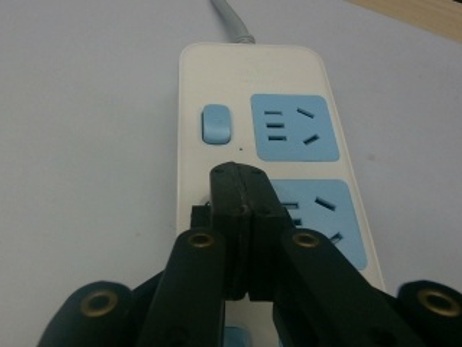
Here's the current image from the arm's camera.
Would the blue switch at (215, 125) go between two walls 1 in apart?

Yes

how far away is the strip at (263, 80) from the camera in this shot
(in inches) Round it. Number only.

6

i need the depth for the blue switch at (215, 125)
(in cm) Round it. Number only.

13

